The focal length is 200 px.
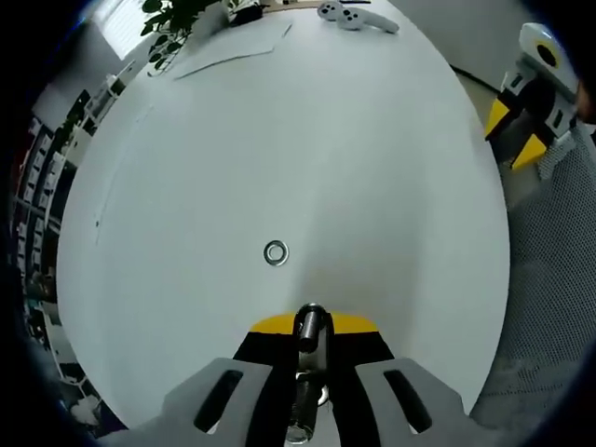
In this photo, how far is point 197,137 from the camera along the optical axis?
19.6 cm

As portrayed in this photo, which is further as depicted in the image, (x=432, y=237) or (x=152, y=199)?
(x=152, y=199)

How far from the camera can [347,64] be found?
0.666 ft

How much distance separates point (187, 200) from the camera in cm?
17.4

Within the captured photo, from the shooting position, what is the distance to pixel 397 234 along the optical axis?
0.143 metres

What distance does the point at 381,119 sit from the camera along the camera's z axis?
171 millimetres

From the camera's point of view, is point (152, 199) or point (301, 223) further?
point (152, 199)

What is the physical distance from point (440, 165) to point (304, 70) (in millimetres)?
212

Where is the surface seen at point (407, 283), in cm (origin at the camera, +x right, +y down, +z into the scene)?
(7.6, 4.4, 13.3)

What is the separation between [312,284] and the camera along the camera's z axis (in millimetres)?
142

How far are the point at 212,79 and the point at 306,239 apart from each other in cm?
31.8

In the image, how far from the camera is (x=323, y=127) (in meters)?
0.175

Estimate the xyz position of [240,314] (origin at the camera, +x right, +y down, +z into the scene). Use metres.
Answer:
(-0.055, 0.071, 0.141)

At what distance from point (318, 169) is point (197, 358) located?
0.211m

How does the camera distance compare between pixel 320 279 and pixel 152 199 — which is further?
pixel 152 199

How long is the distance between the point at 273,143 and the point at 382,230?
127mm

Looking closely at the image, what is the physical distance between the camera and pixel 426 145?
159 millimetres

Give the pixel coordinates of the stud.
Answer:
(309, 331)
